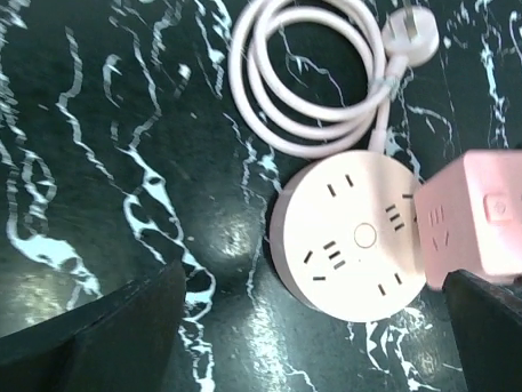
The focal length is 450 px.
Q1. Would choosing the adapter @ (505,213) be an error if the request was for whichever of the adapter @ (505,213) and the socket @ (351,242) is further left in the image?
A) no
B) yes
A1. B) yes

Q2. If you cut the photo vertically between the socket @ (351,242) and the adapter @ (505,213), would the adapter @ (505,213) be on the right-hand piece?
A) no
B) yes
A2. B) yes

